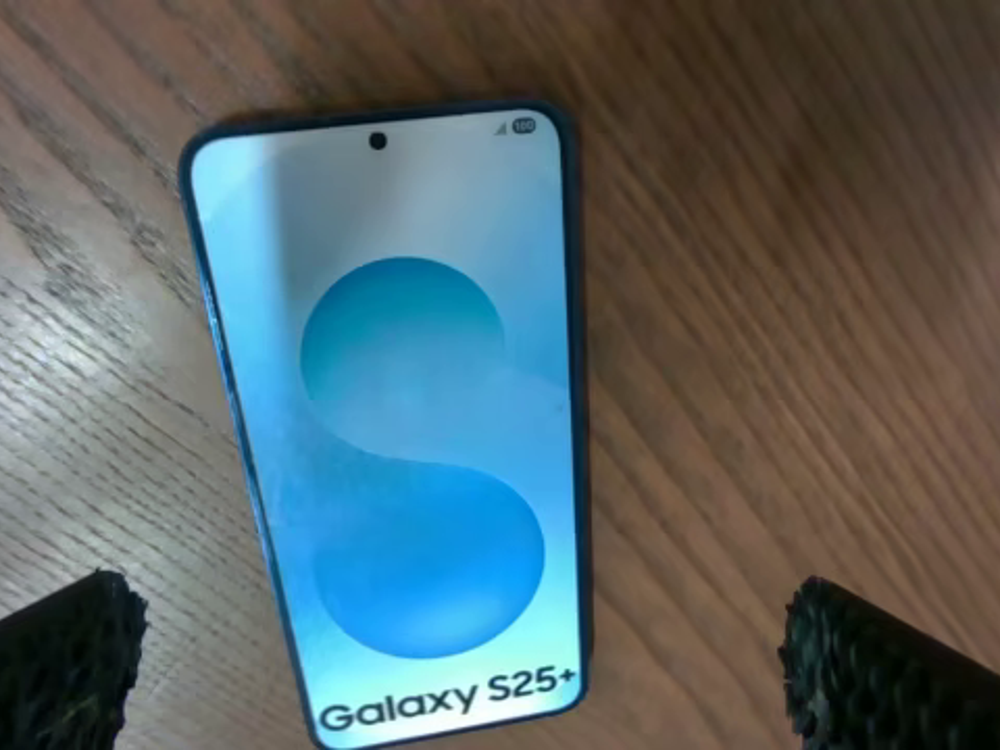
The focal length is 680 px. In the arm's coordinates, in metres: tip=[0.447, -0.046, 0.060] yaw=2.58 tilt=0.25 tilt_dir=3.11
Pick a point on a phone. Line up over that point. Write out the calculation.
Phone: at (386, 221)
Spot straight below the gripper: (405, 438)
Gap right in the image ≈ -0.003 m
Gap up in the image ≈ 0.048 m
Image right, in the arm's axes = (cos(yaw), sin(yaw)) = (cos(2.58), sin(2.58)) = (-0.846, 0.533)
Image up, in the arm's axes = (-sin(yaw), cos(yaw)) = (-0.533, -0.846)
Move = gap right × image right + gap up × image up = -0.003 × (-0.846, 0.533) + 0.048 × (-0.533, -0.846) = (-0.023, -0.042) m
Goal = tip + move = (0.447, -0.046) + (-0.023, -0.042) = (0.424, -0.088) m
Distance to move = √((-0.023)² + (-0.042)²) = 0.048 m
Already lined up (within 0.02 m)? 0.048 ≥ 0.02, so no
